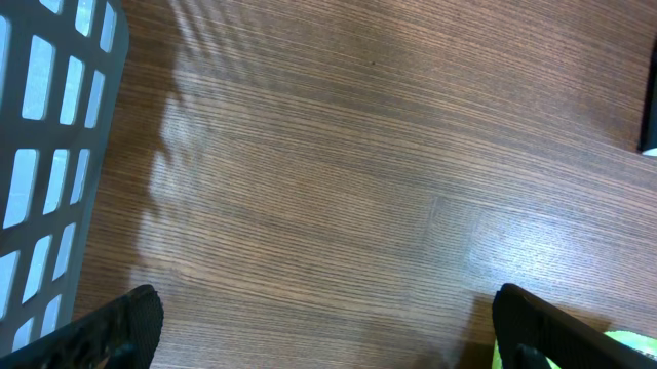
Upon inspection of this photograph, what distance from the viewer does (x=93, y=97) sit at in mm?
175

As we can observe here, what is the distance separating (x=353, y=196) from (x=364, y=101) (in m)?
0.065

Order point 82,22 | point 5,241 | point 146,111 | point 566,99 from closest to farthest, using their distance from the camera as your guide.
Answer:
point 5,241
point 82,22
point 146,111
point 566,99

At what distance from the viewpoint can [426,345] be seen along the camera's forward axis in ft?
0.819

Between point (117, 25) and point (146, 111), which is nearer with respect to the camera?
point (117, 25)

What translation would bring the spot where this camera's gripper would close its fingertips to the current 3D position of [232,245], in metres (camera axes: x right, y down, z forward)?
(-0.064, 0.006, 0.126)

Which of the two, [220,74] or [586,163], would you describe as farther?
[586,163]

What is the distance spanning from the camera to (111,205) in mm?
209

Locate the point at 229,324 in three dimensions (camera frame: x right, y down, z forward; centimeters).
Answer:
(-6.9, 9.5, 22.5)

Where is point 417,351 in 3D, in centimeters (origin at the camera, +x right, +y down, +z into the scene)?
(6.5, 12.5, 24.9)

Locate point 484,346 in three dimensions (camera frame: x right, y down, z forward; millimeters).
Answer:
(120, 126, 258)

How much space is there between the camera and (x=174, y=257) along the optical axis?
0.217 meters

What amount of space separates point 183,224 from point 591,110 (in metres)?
0.313

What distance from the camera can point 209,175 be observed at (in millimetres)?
216

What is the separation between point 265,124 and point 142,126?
0.250 ft

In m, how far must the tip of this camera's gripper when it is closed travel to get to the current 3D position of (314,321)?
0.153

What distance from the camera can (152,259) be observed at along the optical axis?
21.5cm

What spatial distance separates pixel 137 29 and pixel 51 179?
108 mm

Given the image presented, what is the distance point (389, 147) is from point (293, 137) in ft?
0.220

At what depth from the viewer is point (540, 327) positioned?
0.241 ft

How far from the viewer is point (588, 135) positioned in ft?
0.844

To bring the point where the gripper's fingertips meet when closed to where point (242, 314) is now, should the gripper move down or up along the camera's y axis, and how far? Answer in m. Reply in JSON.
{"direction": "down", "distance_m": 0.054}

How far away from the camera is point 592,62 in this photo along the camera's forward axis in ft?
0.829

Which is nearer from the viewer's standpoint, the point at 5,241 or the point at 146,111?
the point at 5,241

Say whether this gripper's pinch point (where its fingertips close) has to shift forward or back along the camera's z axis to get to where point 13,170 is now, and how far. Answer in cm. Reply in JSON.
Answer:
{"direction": "forward", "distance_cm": 2.8}

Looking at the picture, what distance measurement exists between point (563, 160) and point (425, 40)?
0.466ft

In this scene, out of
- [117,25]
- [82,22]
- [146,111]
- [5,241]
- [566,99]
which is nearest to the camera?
[5,241]
